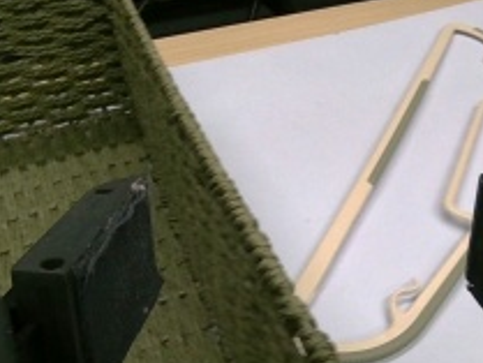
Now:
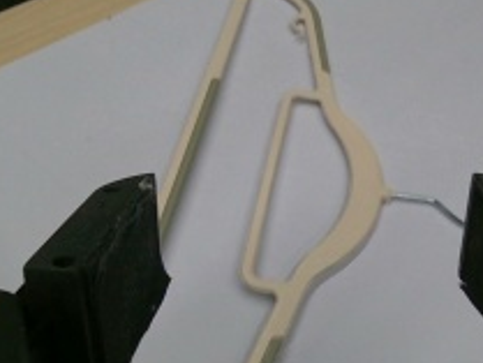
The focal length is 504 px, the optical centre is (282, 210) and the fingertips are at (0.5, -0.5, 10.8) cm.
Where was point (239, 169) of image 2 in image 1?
[440, 143]
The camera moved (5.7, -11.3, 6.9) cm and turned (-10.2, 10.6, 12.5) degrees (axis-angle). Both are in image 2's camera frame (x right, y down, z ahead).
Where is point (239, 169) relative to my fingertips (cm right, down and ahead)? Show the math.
Same point in image 1: (440, 143)
Lens distortion: small
Without the rotation = (440, 143) rotated by (10.2, -10.6, -12.5) degrees = (319, 30)
Parallax in y = 30 − 169 = -139 px
Pixels from centre = 30 − 210 = -180 px
Depth = (focal length × move down − pixels from centre × move ahead) ÷ parallax = (504 × (-11.3) − (-180) × 6.9) ÷ (-139) = (-5695.2 − (-1242)) ÷ (-139) = -4453.2 ÷ (-139) = 32.0 cm
Right of the camera = (x − centre x) × depth ÷ focal length = (239 − 282) × 32.0 ÷ 504 = -2.7 cm
Down from the camera = (y − centre y) × depth ÷ focal length = (169 − 210) × 32.0 ÷ 504 = -2.6 cm
Offset = (right, down, depth) − fingertips = (-2.7, -2.6, 32.0) − (0.5, -0.5, 10.8) = (-3.2, -2.1, 21.2) cm
If I closed now, would that point be between the fingertips? no
